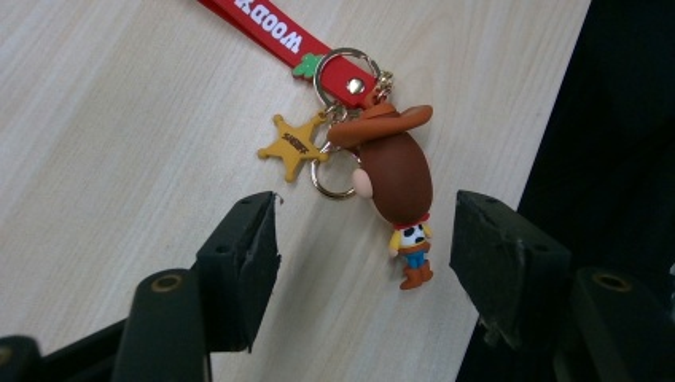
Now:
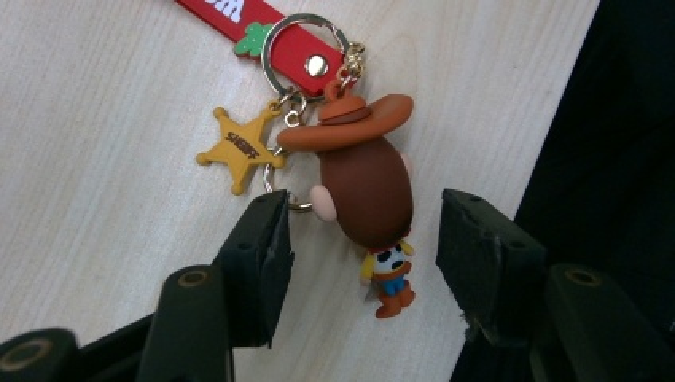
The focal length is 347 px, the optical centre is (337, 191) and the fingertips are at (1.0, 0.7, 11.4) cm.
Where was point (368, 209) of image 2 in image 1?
[397, 187]
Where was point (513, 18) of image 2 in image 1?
[507, 58]
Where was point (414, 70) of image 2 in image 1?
[430, 94]
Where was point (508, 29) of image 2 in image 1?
[503, 66]
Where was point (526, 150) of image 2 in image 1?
[522, 159]
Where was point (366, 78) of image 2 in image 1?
[393, 98]
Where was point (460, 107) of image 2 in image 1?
[468, 123]
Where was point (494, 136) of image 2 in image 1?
[496, 146]
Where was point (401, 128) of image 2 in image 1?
[423, 129]
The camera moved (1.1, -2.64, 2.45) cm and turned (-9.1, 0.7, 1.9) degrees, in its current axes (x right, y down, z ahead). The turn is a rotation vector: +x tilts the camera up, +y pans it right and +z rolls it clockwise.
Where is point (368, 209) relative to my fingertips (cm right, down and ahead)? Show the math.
In image 1: (397, 187)
Lens distortion: small
Without the rotation = (397, 187) rotated by (9.1, -0.7, -1.9) degrees = (392, 129)
Disparity in y = 129 - 209 = -80 px
Pixels from centre = 129 - 191 = -62 px
Depth = (focal length · move down - pixels from centre · move ahead) / disparity = (347 · (-2.64) - (-62) · 2.45) / (-80) = (-916.08 - (-151.9)) / (-80) = -764.18 / (-80) = 9.6 cm
Right of the camera = (x - centre x) · depth / focal length = (368 - 337) · 9.6 / 347 = 0.9 cm
Down from the camera = (y - centre y) · depth / focal length = (209 - 191) · 9.6 / 347 = 0.5 cm
Offset = (right, down, depth) - fingertips = (0.9, 0.5, 9.6) - (1.0, 0.7, 11.4) = (-0.1, -0.2, -1.8) cm
Between the fingers? yes
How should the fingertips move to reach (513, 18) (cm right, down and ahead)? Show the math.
In image 1: (507, 58)
Lens distortion: small
Without the rotation = (507, 58) rotated by (9.1, -0.7, -1.9) degrees = (509, -15)
Disparity in y = -15 - 18 = -33 px
Pixels from centre = -15 - 191 = -206 px
Depth = (focal length · move down - pixels from centre · move ahead) / disparity = (347 · (-2.64) - (-206) · 2.45) / (-33) = (-916.08 - (-504.7)) / (-33) = -411.38 / (-33) = 12.5 cm
Right of the camera = (x - centre x) · depth / focal length = (513 - 337) · 12.5 / 347 = 6.3 cm
Down from the camera = (y - centre y) · depth / focal length = (18 - 191) · 12.5 / 347 = -6.2 cm
Offset = (right, down, depth) - fingertips = (6.3, -6.2, 12.5) - (1.0, 0.7, 11.4) = (5.3, -6.9, 1.1) cm
Between the fingers? no
